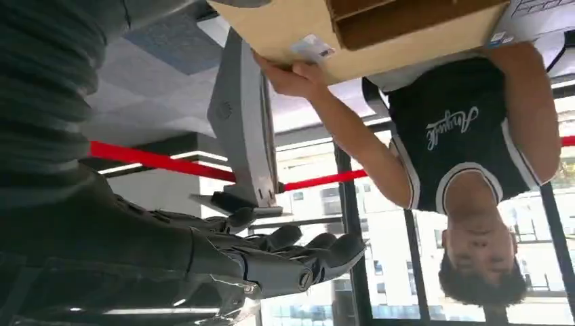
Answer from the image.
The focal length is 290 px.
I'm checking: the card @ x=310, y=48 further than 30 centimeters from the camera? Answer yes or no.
yes
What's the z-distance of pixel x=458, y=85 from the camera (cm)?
Roughly 86.1 centimeters from the viewpoint.
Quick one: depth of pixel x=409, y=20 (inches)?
About 9.8 inches.
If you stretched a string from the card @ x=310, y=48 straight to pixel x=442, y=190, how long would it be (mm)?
About 605 millimeters apart.
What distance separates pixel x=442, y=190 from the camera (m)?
I'd say 0.862 meters.
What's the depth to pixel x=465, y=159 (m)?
I'd estimate 0.848 meters.
